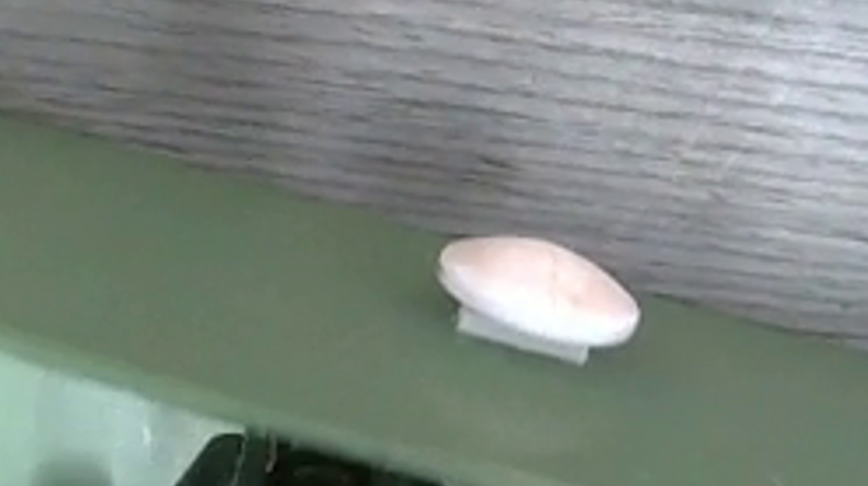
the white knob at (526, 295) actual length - 2.0 cm.
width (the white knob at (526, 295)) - 1.1 cm.
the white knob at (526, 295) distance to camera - 13.6 cm.
